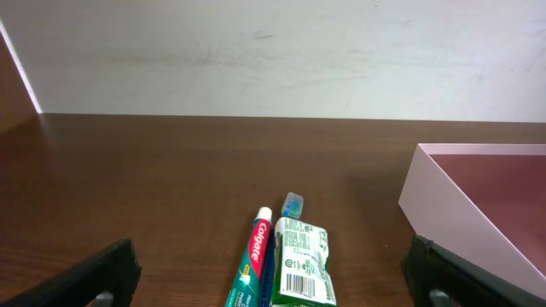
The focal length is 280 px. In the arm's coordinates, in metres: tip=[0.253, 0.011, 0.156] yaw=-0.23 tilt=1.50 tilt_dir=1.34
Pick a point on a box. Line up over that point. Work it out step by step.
Box: at (497, 212)
Spot straight below the gripper: below the image
Error right in the image ≈ 0.294 m
Error up in the image ≈ 0.208 m
Image right, in the arm's axes = (cos(yaw), sin(yaw)) = (cos(-0.23), sin(-0.23)) = (0.974, -0.228)
Image up, in the arm's axes = (-sin(yaw), cos(yaw)) = (0.228, 0.974)
Move = error right × image right + error up × image up = 0.294 × (0.974, -0.228) + 0.208 × (0.228, 0.974) = (0.334, 0.136) m
Goal = tip + move = (0.253, 0.011) + (0.334, 0.136) = (0.587, 0.147) m
Length of the move = √(0.334² + 0.136²) = 0.361 m
Lined up already (within 0.02 m)? 0.361 ≥ 0.02, so no
